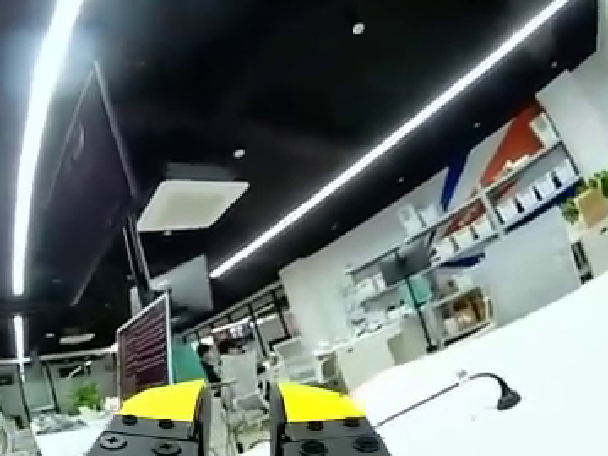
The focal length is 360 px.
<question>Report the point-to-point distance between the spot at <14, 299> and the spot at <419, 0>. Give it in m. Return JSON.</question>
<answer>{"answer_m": 5.94}</answer>
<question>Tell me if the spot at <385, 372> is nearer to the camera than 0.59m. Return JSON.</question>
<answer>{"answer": false}</answer>
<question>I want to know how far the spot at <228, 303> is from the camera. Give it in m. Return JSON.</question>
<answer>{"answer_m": 5.09}</answer>
